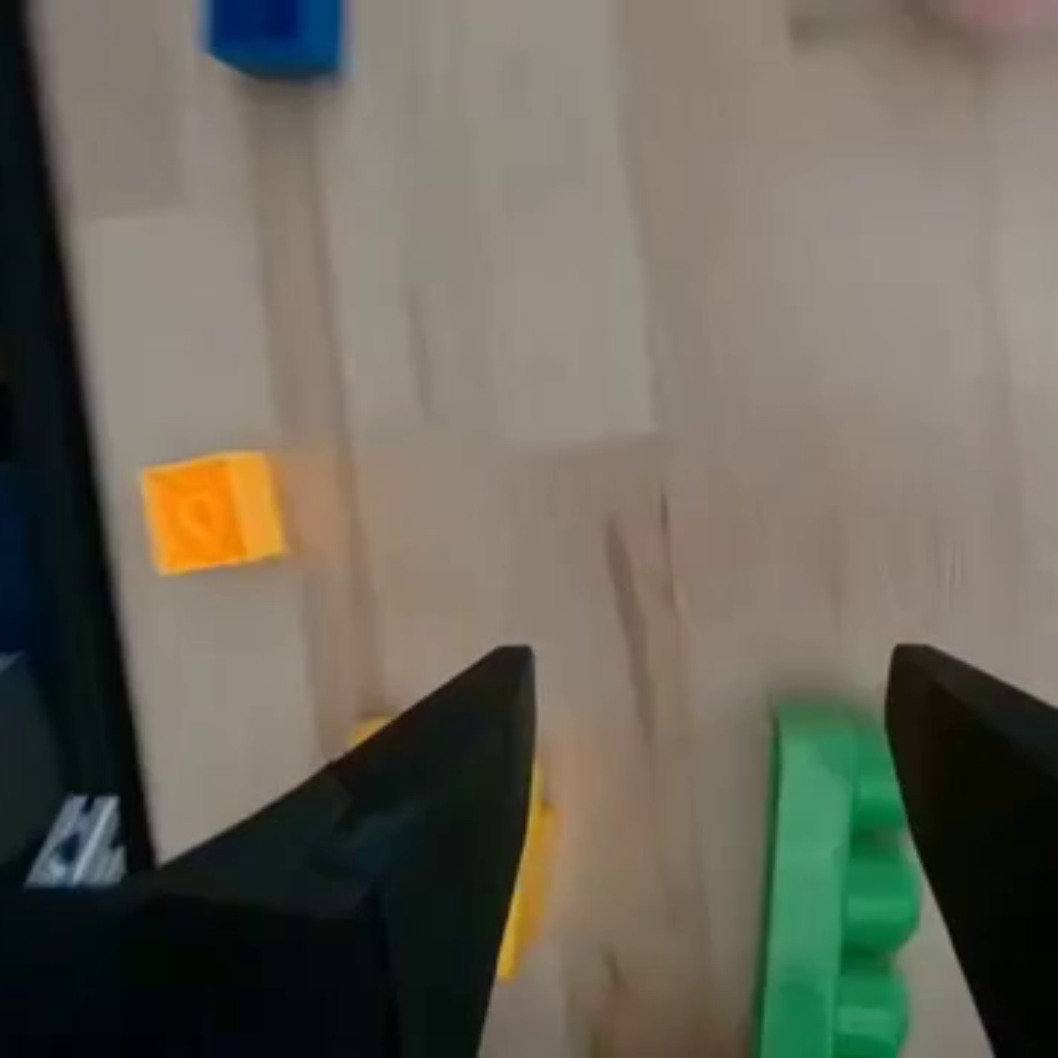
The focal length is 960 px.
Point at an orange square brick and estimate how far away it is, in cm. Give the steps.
Position in the image: (210, 501)
Endpoints: (147, 523), (275, 501)
Size in the image = √((275 - 147)² + (523 - 501)²) = 130 px
True size ≈ 3.7 cm
Distance from the camera = focal length · true size / size in the image = 960 · 3.7 / 130 = 27.3 cm
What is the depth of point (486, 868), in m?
0.082
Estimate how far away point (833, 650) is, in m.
0.266
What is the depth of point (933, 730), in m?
0.099
